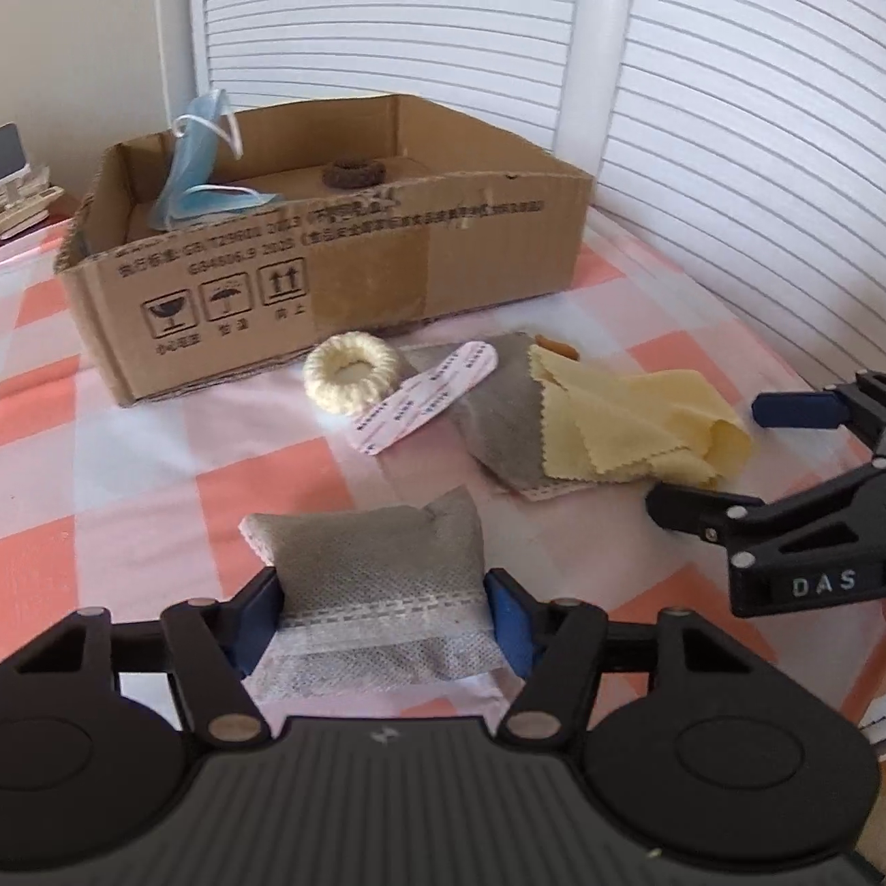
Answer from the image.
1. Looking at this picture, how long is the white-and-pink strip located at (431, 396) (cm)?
6.8 cm
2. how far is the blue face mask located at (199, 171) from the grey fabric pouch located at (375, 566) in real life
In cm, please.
29.3 cm
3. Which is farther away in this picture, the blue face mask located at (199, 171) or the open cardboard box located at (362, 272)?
The blue face mask
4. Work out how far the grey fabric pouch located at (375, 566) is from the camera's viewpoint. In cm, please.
14.0 cm
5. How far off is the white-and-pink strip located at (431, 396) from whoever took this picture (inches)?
7.8 in
